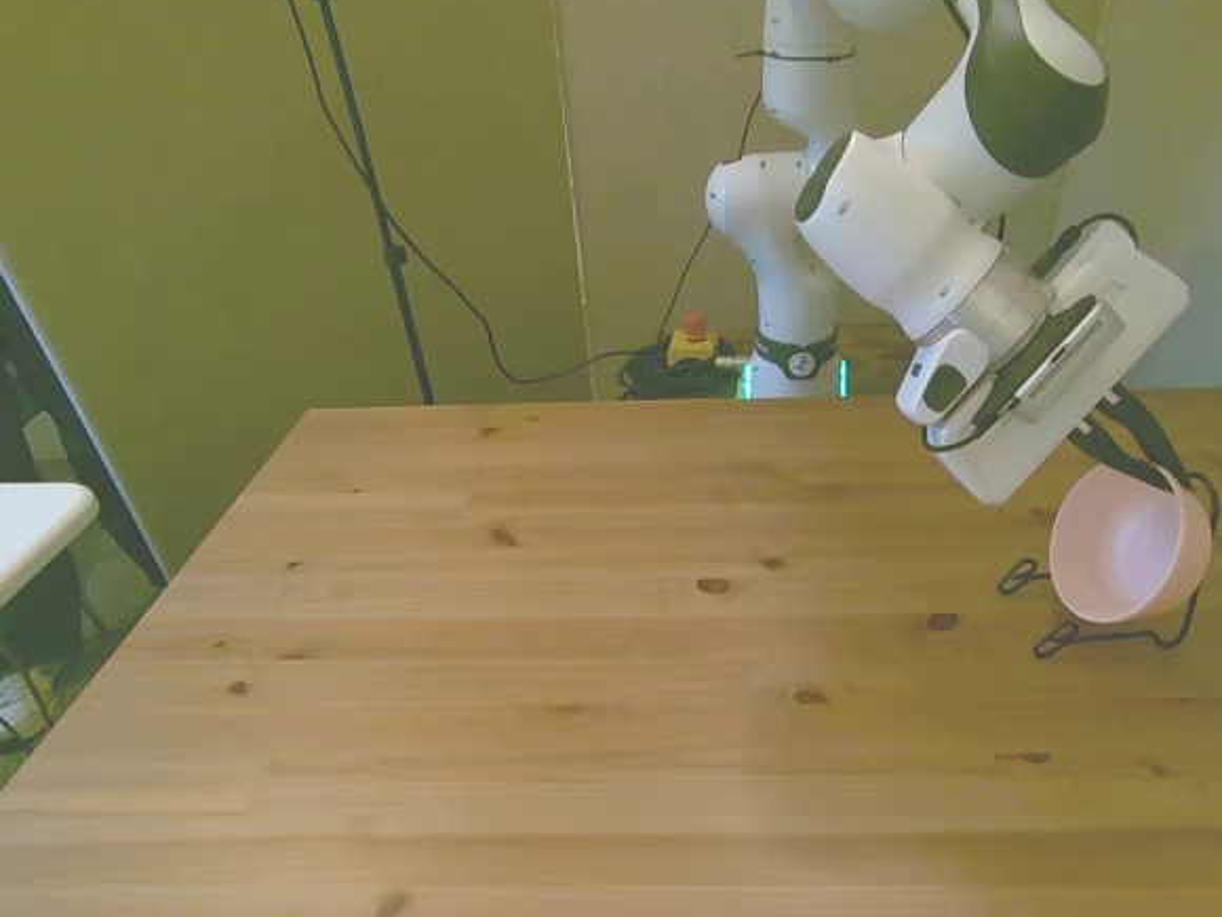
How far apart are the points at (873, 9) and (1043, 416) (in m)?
0.37
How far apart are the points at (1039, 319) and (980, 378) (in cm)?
5.4
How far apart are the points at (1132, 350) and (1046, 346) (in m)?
0.06
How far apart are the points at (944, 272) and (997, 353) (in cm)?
6.4
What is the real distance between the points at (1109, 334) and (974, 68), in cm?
19.7
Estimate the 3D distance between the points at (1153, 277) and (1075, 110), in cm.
12.6
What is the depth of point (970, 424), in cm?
58.6
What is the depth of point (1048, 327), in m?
0.56
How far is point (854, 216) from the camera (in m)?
0.54
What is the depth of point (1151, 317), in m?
0.56
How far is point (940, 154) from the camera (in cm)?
56.6
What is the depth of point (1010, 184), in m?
0.56
